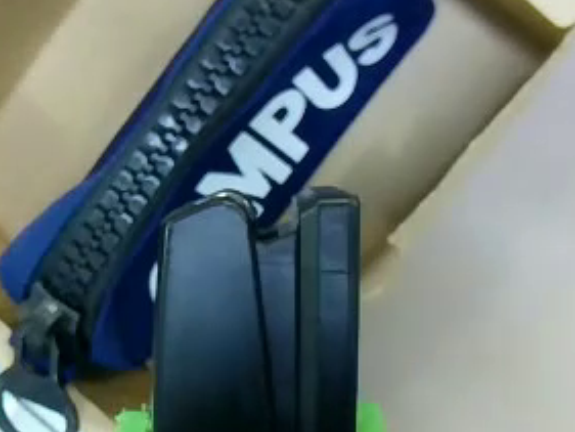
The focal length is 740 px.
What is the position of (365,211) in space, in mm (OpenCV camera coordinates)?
(35, -2, 334)

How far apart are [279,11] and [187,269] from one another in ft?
0.488

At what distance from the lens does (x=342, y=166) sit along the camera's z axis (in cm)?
33.4

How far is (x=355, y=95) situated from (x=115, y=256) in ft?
0.359

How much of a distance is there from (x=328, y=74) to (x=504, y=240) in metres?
0.120

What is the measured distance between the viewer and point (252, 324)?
118mm

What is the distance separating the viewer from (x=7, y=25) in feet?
1.029

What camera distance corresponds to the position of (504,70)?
1.061 ft

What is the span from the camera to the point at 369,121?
1.086 feet

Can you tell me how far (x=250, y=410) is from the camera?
119 mm

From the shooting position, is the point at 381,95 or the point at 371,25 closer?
the point at 371,25

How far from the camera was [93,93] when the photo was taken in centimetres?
34.0

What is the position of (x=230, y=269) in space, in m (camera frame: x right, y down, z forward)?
(-0.009, 0.008, 0.118)

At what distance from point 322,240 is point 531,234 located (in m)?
0.237

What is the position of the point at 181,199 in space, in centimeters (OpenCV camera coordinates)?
(-3.7, -0.6, 25.8)

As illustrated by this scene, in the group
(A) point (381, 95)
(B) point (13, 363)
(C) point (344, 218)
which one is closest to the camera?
(C) point (344, 218)

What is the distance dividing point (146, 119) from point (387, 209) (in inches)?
5.03

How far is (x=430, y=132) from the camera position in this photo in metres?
0.329

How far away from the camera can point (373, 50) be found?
281 millimetres

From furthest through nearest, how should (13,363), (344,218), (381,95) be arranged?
(381,95), (13,363), (344,218)

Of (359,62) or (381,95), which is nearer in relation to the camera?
(359,62)

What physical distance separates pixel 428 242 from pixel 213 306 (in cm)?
22.9
